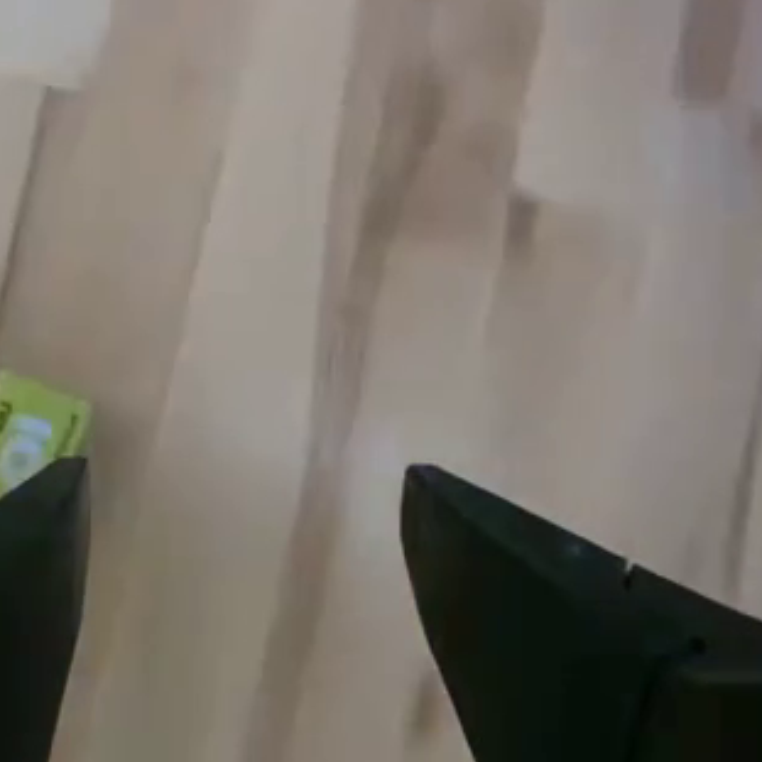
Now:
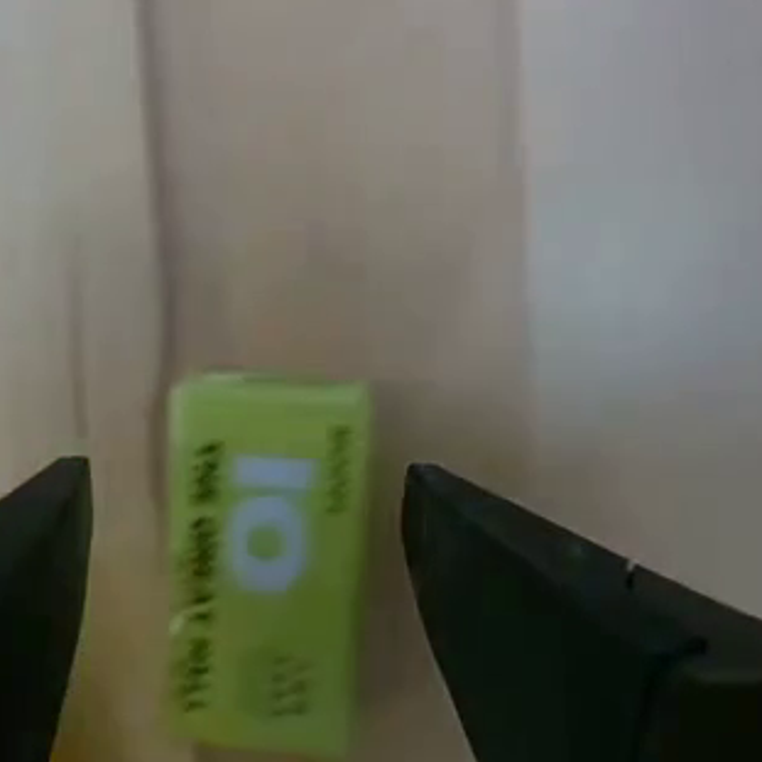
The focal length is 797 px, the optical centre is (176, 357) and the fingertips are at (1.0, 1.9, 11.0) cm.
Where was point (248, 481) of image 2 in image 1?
[21, 427]
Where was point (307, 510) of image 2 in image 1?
[45, 450]
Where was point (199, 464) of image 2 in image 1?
out of view
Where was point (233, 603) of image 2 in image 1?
out of view
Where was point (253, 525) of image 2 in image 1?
[16, 449]
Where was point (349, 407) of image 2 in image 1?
[81, 407]
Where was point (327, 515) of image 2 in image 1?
[54, 455]
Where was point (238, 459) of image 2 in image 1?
[19, 414]
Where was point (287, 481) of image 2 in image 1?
[41, 432]
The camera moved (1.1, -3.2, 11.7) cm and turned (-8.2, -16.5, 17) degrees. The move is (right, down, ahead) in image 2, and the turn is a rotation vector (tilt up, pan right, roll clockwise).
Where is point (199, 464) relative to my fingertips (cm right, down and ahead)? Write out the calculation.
Match in image 1: out of view, so can't triangulate
Depth by eye ≈ 11.3 cm
Right of the camera = (x - centre x) * depth / focal length = (199 - 176) * 11.3 / 797 = 0.3 cm
Down from the camera = (y - centre y) * depth / focal length = (464 - 357) * 11.3 / 797 = 1.5 cm
Offset = (right, down, depth) - fingertips = (0.3, 1.5, 11.3) - (1.0, 1.9, 11.0) = (-0.7, -0.4, 0.3) cm
Between the fingers? yes
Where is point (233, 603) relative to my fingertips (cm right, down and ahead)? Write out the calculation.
Match in image 1: out of view, so can't triangulate
Depth by eye ≈ 11.2 cm
Right of the camera = (x - centre x) * depth / focal length = (233 - 176) * 11.2 / 797 = 0.8 cm
Down from the camera = (y - centre y) * depth / focal length = (603 - 357) * 11.2 / 797 = 3.5 cm
Offset = (right, down, depth) - fingertips = (0.8, 3.5, 11.2) - (1.0, 1.9, 11.0) = (-0.2, 1.6, 0.2) cm
Between the fingers? maybe
